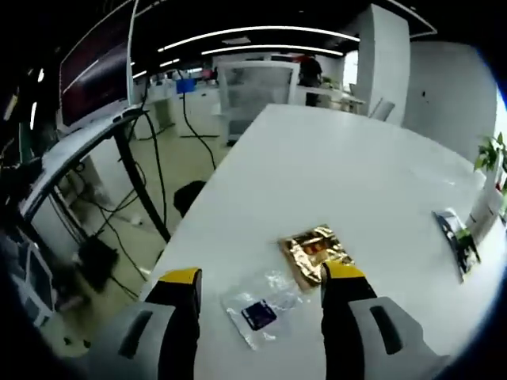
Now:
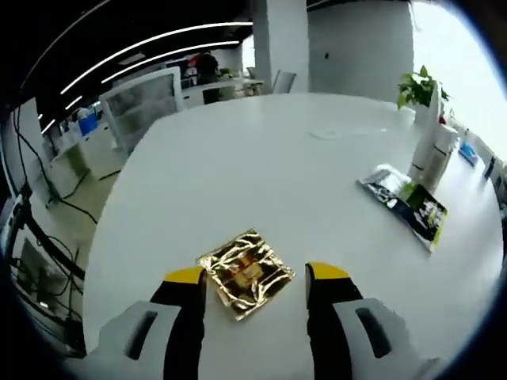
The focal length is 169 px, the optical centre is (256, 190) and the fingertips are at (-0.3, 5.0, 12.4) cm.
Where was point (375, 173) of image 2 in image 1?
[445, 212]
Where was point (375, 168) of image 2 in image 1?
[445, 209]
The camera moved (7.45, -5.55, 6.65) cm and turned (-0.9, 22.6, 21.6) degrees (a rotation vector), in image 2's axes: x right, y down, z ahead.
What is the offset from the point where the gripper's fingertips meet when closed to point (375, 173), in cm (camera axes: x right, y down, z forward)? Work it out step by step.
In image 1: (445, 212)
Lens distortion: too large to triangulate
Depth by eye ~ 21.6 cm
Right of the camera ~ 18.8 cm
Down from the camera ~ -2.6 cm
Offset = (right, down, depth) - fingertips = (18.8, -2.6, 21.6) - (-0.3, 5.0, 12.4) = (19.1, -7.6, 9.2) cm
Between the fingers? no
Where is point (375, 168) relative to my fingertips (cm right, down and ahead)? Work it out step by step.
In image 1: (445, 209)
Lens distortion: too large to triangulate
Depth by eye ~ 23.3 cm
Right of the camera ~ 20.3 cm
Down from the camera ~ -3.7 cm
Offset = (right, down, depth) - fingertips = (20.3, -3.7, 23.3) - (-0.3, 5.0, 12.4) = (20.6, -8.7, 10.9) cm
Between the fingers? no
